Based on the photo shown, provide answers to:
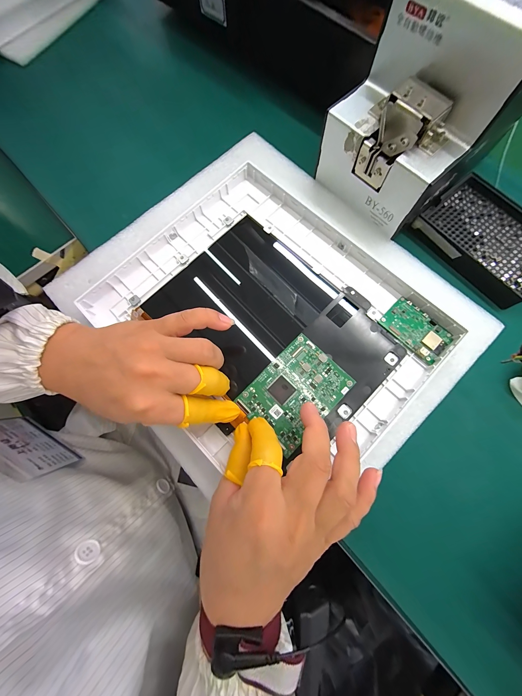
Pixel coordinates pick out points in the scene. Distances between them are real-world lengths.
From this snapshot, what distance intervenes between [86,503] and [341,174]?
1.448 ft

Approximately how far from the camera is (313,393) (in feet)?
0.739

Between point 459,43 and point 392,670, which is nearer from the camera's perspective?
point 459,43

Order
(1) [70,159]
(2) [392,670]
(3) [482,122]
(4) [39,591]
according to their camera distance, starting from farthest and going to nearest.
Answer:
(1) [70,159] → (2) [392,670] → (3) [482,122] → (4) [39,591]

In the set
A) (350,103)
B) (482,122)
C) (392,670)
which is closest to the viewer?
(482,122)

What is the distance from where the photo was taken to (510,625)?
20.2 cm

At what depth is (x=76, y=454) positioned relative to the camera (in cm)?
29.4

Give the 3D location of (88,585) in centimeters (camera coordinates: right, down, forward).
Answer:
(-14.5, 20.0, 20.3)

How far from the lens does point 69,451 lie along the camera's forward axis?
0.291 m

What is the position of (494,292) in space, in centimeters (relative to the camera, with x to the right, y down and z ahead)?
(24.9, -5.9, 25.8)

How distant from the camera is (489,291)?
0.260 m

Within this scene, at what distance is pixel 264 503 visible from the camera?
14.9 cm

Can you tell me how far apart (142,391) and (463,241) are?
35.5 cm

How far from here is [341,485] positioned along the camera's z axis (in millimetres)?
157

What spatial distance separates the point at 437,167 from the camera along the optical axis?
211 millimetres

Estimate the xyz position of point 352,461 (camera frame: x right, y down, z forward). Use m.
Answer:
(0.063, 0.078, 0.166)

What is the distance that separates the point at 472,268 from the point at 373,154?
159 mm

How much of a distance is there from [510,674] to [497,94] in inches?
17.79

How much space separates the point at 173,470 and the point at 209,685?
252 mm

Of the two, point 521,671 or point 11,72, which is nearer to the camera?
point 521,671

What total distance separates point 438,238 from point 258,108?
0.488 m

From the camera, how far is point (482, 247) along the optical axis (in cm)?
26.6
